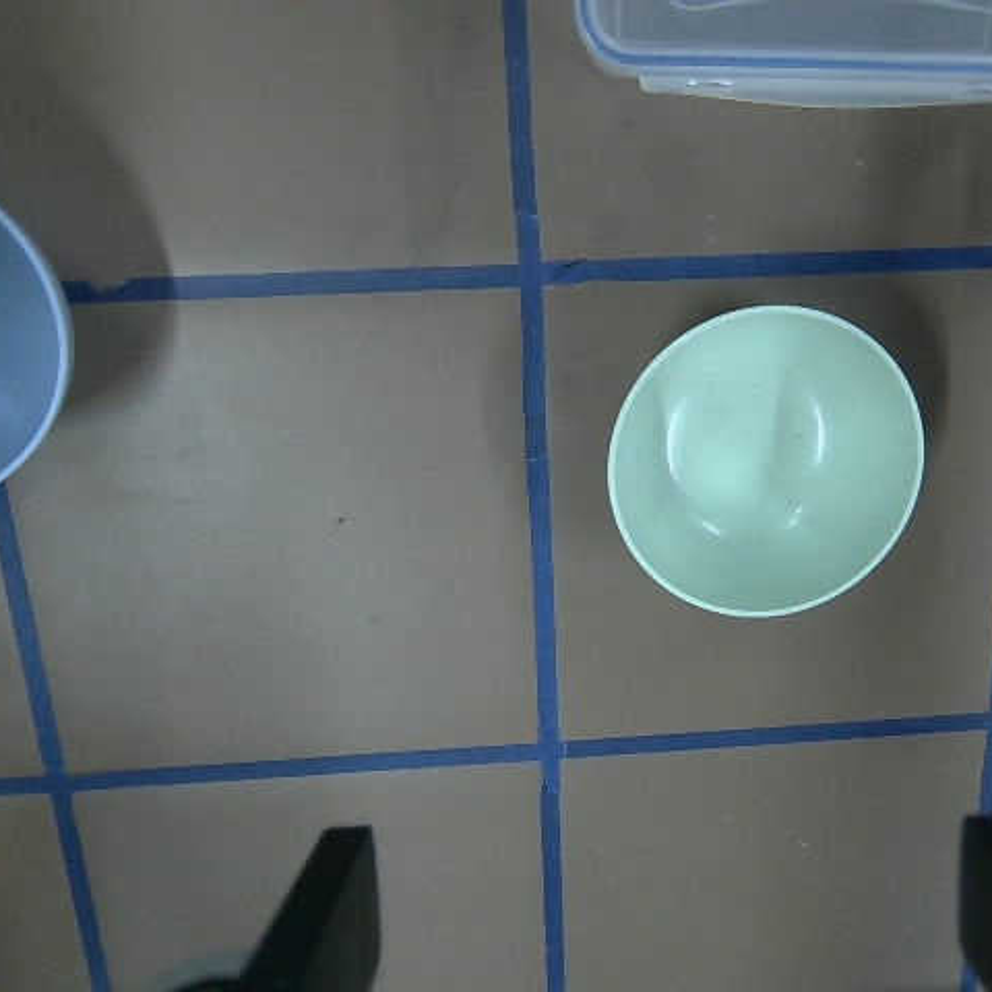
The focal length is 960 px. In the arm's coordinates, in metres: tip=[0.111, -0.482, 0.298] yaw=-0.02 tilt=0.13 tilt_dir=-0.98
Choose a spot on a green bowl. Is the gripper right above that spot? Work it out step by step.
Green bowl: pixel (767, 435)
Going straight down, the gripper lands at: (570, 482)
Error right in the image ≈ 0.094 m
Error up in the image ≈ 0.021 m
Image right, in the arm's axes = (cos(yaw), sin(yaw)) = (cos(-0.02), sin(-0.02)) = (1.000, -0.020)
Image up, in the arm's axes = (-sin(yaw), cos(yaw)) = (0.020, 1.000)
Move = error right · image right + error up · image up = 0.094 · (1.000, -0.020) + 0.021 · (0.020, 1.000) = (0.094, 0.019) m
New position = tip + move = (0.111, -0.482) + (0.094, 0.019) = (0.205, -0.463) m
Length of the move = √(0.094² + 0.019²) = 0.096 m
Lined up (within 0.02 m)? 0.096 ≥ 0.02, so no
